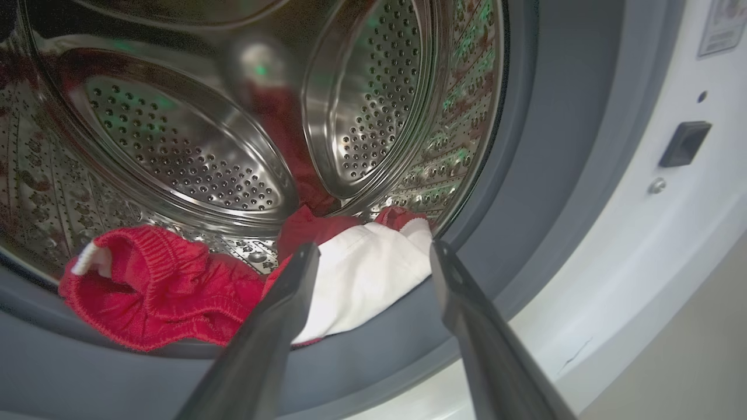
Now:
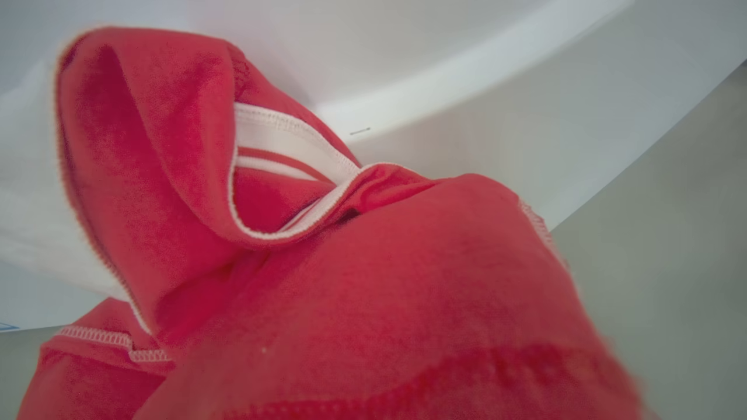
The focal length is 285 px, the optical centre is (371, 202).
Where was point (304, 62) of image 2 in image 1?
out of view
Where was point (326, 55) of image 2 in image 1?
out of view
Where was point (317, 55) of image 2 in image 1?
out of view
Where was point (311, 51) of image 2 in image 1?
out of view
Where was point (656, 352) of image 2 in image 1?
out of view
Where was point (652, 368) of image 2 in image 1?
out of view
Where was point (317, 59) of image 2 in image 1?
out of view
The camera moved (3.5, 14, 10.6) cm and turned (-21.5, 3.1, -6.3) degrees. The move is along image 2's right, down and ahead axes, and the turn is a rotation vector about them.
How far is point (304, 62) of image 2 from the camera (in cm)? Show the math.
Match in image 1: out of view, so can't triangulate
Depth ≈ 11.7 cm
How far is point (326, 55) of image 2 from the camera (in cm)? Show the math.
Match in image 1: out of view, so can't triangulate
Depth ≈ 11.6 cm
